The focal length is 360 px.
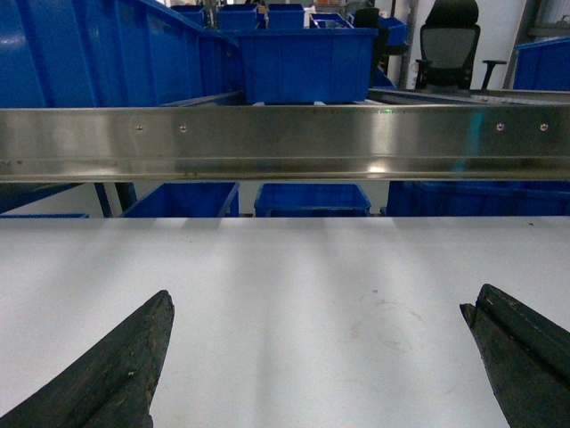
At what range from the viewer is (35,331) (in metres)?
0.371

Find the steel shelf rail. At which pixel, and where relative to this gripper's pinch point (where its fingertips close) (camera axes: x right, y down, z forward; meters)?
(285,137), offset (-0.020, -0.134, 0.374)

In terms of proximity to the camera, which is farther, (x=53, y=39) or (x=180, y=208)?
(x=180, y=208)

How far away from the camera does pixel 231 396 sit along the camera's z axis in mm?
304

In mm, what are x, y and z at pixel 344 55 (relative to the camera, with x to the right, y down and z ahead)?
(126, -419, 901)

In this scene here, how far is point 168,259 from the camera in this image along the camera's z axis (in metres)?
0.478

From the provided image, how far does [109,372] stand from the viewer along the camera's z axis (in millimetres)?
69

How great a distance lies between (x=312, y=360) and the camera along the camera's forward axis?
337mm

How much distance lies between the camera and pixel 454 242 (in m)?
0.512

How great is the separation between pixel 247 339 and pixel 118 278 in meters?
0.197

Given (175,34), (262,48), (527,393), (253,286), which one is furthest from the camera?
(262,48)

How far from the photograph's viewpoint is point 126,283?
1.427 ft

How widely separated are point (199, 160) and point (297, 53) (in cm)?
54.8

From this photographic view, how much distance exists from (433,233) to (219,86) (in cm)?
68.3

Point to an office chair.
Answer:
[450, 53]

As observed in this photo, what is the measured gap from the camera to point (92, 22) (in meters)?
0.430

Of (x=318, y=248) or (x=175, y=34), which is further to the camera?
(x=175, y=34)

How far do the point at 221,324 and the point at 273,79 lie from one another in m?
0.725

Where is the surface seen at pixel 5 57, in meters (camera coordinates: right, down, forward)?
(-0.354, -0.203, 0.441)
